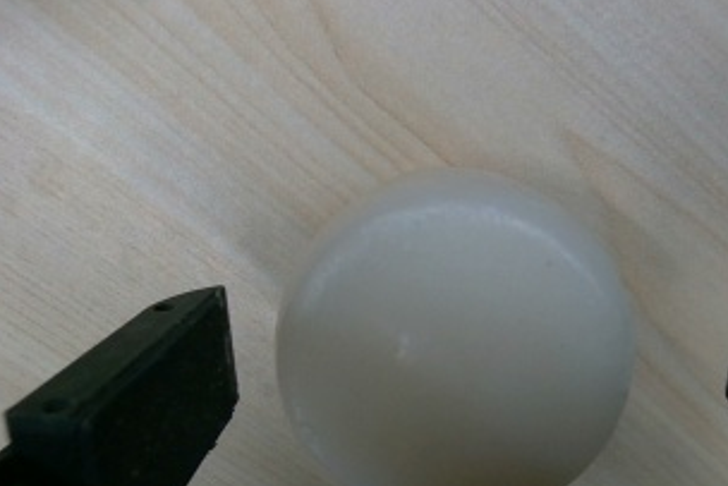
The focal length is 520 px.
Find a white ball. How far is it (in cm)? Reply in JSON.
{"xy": [456, 333], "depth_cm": 9.1}
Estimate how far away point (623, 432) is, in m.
0.132
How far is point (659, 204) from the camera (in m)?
0.119
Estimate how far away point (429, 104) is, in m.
0.113
